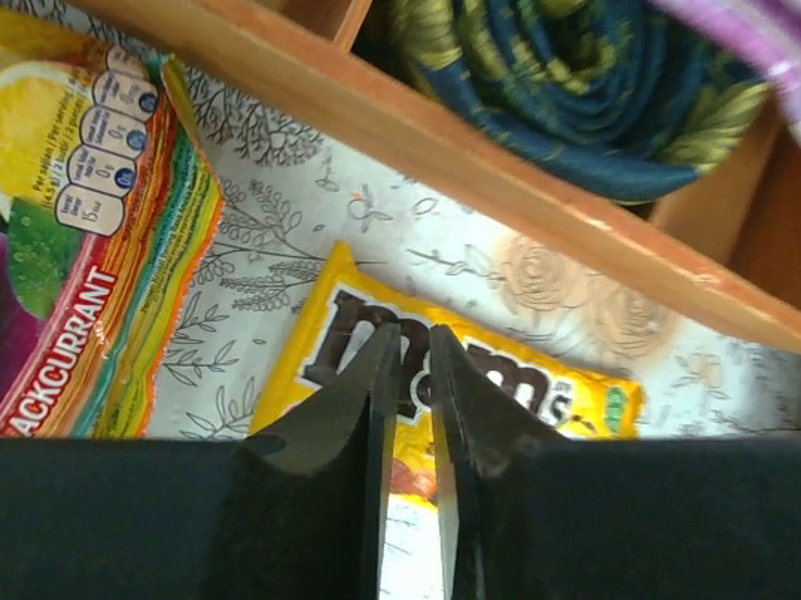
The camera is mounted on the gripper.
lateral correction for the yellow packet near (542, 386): right
